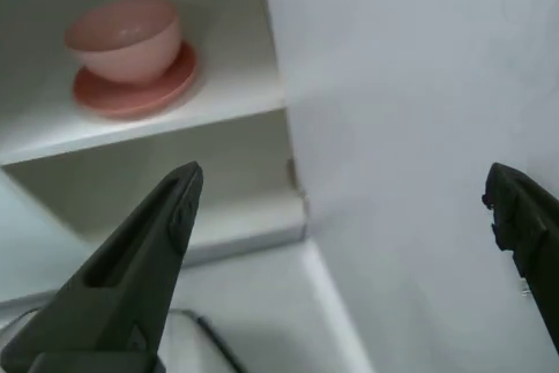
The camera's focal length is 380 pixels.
(1) More than 2in wide: is that true of the bowl? True or false?
Solution: True.
